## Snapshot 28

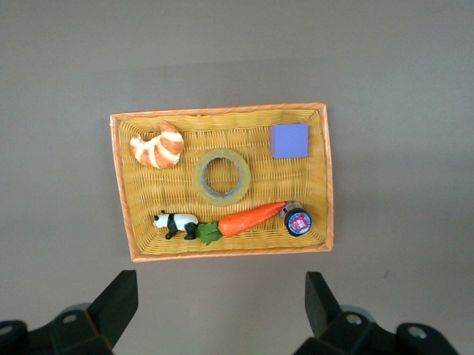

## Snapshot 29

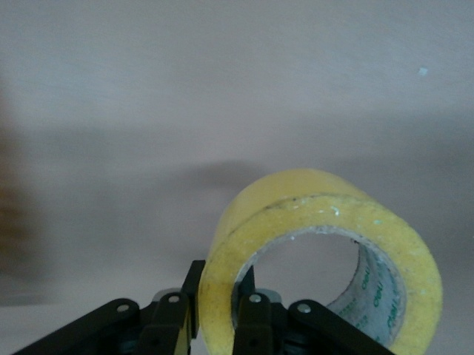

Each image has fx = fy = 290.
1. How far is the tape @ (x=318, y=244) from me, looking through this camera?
I'd estimate 29.5 centimeters.
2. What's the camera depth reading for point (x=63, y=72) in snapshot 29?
That's 25.1 centimeters.
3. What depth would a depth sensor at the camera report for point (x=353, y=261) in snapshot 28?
63.1 centimeters.
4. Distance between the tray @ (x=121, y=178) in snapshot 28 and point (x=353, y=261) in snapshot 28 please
It comes to 51.4 centimeters.
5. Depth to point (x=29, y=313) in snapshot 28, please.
I'd estimate 63.6 centimeters.
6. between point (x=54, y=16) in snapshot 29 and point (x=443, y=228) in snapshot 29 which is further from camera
Point (x=443, y=228) in snapshot 29 is deeper.
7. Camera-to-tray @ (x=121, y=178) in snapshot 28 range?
The tray @ (x=121, y=178) in snapshot 28 sits about 53.7 centimeters away.
